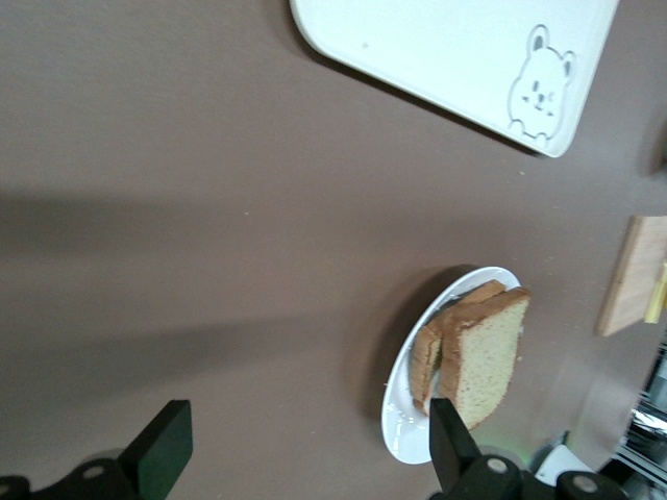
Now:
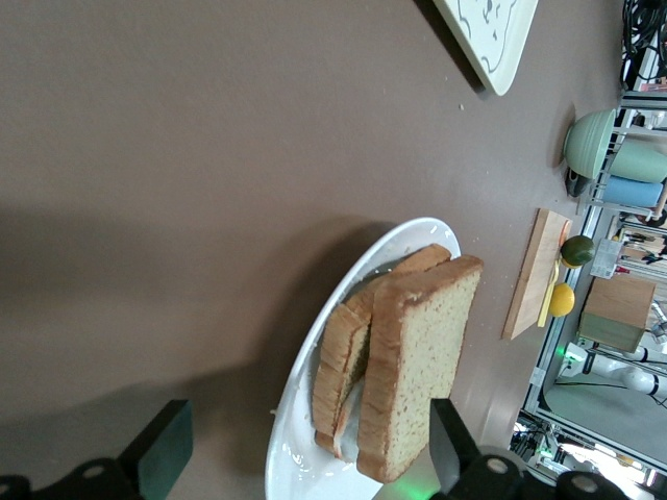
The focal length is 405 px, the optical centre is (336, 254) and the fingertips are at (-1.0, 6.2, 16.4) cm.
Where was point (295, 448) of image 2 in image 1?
[399, 407]
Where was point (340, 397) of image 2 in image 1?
[426, 378]
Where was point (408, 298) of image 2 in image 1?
[462, 325]
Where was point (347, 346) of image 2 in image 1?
[427, 350]
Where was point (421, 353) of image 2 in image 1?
[477, 355]
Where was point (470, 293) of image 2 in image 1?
[520, 314]
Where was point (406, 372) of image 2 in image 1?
[466, 366]
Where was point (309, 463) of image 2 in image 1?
[409, 417]
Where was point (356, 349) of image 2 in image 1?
[434, 351]
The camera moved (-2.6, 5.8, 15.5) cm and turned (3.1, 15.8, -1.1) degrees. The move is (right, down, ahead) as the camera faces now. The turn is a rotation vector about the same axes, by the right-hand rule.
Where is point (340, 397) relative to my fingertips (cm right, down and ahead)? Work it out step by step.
Same point in image 1: (426, 378)
Lens distortion: small
Without the rotation = (426, 378) rotated by (-3.1, -15.8, 1.1) degrees = (311, 400)
Disparity in x = 311 - 340 = -29 px
Pixels from centre = 311 - 336 = -25 px
Depth = (focal length × move right - pixels from centre × move ahead) / disparity = (405 × (-2.6) - (-25) × 15.5) / (-29) = (-1053 - (-387.5)) / (-29) = -665.5 / (-29) = 22.9 cm
Right of the camera = (x - centre x) × depth / focal length = (340 - 336) × 22.9 / 405 = 0.2 cm
Down from the camera = (y - centre y) × depth / focal length = (397 - 254) × 22.9 / 405 = 8.1 cm
Offset = (right, down, depth) - fingertips = (0.2, 8.1, 22.9) - (-1.0, 6.2, 16.4) = (1.2, 1.9, 6.5) cm
Would the fingertips close on that exact spot? no
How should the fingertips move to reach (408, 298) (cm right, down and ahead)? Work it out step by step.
Same point in image 1: (462, 325)
Lens distortion: small
Without the rotation = (462, 325) rotated by (-3.1, -15.8, 1.1) degrees = (346, 346)
Disparity in x = 346 - 408 = -62 px
Pixels from centre = 346 - 336 = 10 px
Depth = (focal length × move right - pixels from centre × move ahead) / disparity = (405 × (-2.6) - 10 × 15.5) / (-62) = (-1053 - 155) / (-62) = -1208 / (-62) = 19.5 cm
Right of the camera = (x - centre x) × depth / focal length = (408 - 336) × 19.5 / 405 = 3.5 cm
Down from the camera = (y - centre y) × depth / focal length = (298 - 254) × 19.5 / 405 = 2.1 cm
Offset = (right, down, depth) - fingertips = (3.5, 2.1, 19.5) - (-1.0, 6.2, 16.4) = (4.5, -4.1, 3.1) cm
Would the fingertips close on that exact spot? no
